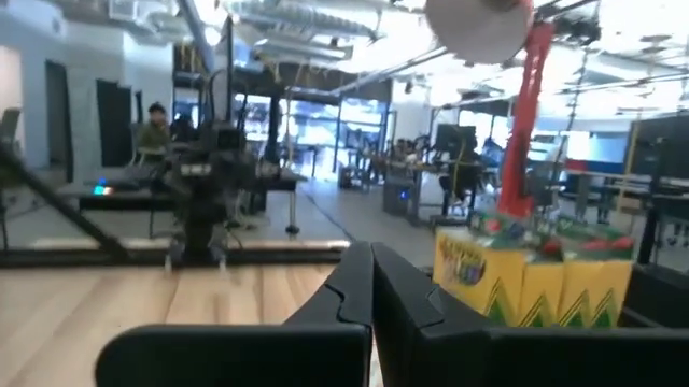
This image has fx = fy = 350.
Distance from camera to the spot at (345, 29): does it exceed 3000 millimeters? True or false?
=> true
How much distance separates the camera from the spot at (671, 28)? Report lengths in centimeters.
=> about 394.5 centimeters
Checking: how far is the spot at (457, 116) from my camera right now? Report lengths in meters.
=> about 5.298 meters
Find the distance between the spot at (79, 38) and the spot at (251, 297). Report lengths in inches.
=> about 220.6 inches
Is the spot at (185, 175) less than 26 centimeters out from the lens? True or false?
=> false
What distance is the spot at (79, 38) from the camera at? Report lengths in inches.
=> about 179.0 inches
